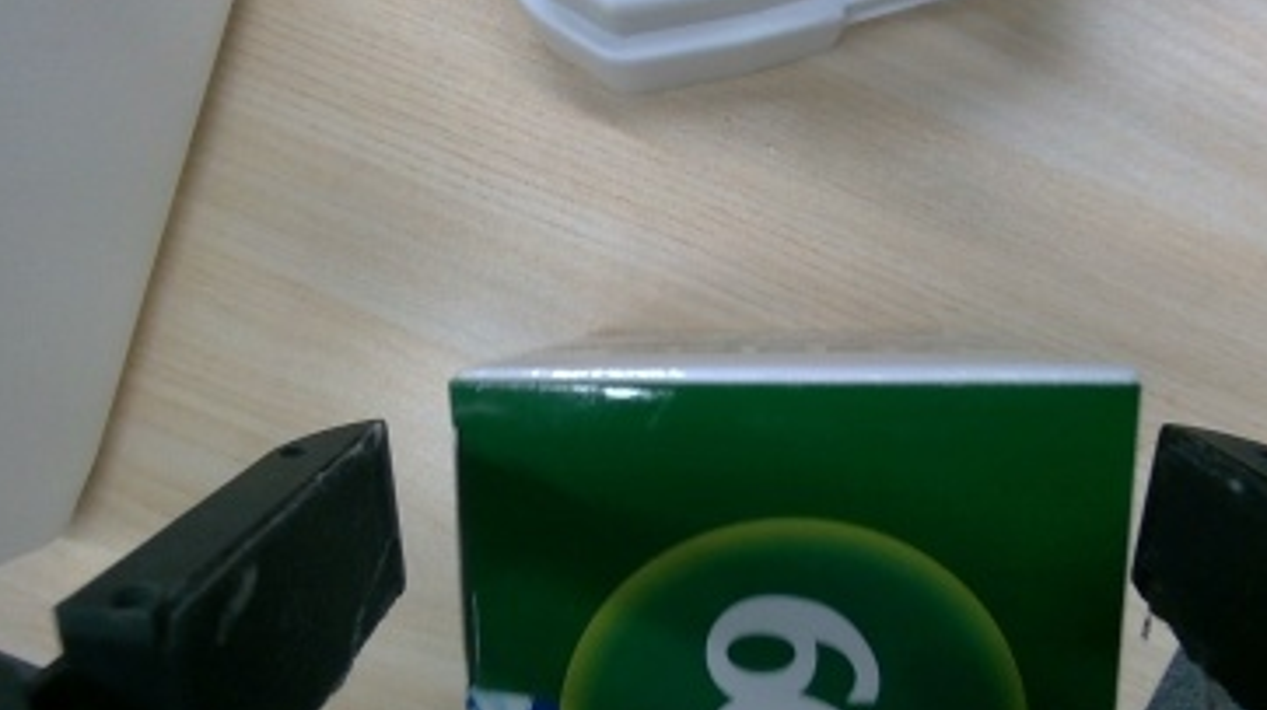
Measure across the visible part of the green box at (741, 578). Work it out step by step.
True size ≈ 7.4 cm
Opposite edges: (463, 578), (1121, 578)
Size in the image = 1121 − 463 = 658 px
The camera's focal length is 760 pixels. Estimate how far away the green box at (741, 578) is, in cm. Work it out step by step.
Depth = focal length × true size / size in the image = 760 × 7.4 / 658 = 8.5 cm
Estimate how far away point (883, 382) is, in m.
0.081
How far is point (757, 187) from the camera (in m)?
0.155
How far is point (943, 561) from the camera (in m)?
0.084
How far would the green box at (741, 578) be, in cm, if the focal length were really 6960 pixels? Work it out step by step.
Depth = focal length × true size / size in the image = 6960 × 7.4 / 658 = 78.3 cm
